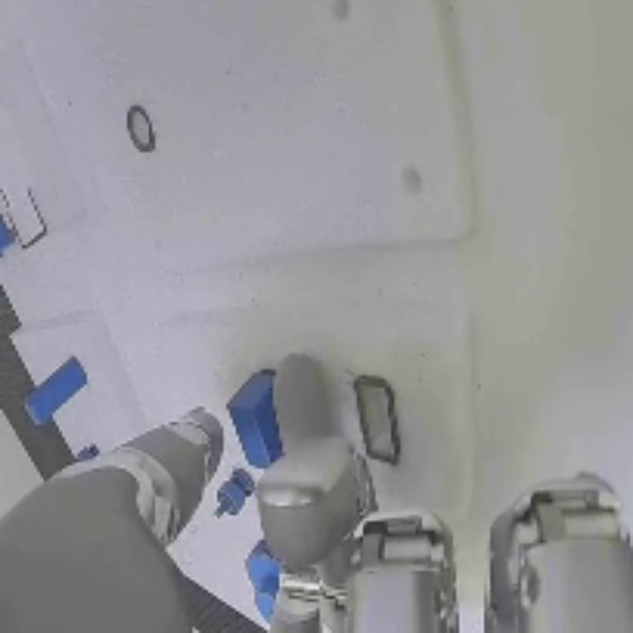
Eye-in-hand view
Estimate depth: the point at (175, 259). (Unit: centimetres) Number only. Answer: 13.4
So how far away from us is the point at (218, 119) in this picture? (Unit: centimetres) Number only. Answer: 10.4
Is the distance from the camera to the point at (308, 116) smaller than the distance from the camera to the point at (79, 345)? Answer: yes
How far is the point at (97, 162) from where the picture was taken? (Unit: centimetres) Number only. Answer: 14.1
The point at (13, 287) is how far from the camera? (Unit: centimetres) Number only. Answer: 25.4
The point at (466, 563): less than 28 cm from camera? Answer: yes
Estimate the distance that separates the point at (218, 119) and the point at (466, 563). (Unit: centimetres) Number only. Answer: 12.4
